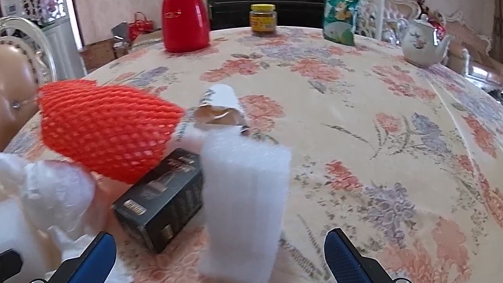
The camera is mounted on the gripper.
Operator: Is the dark box at (157, 206) closer to the right or left edge of the photo?
Robot: left
Operator: Would the dark box at (157, 206) get closer to the centre if the camera's view shifted left?
Robot: yes
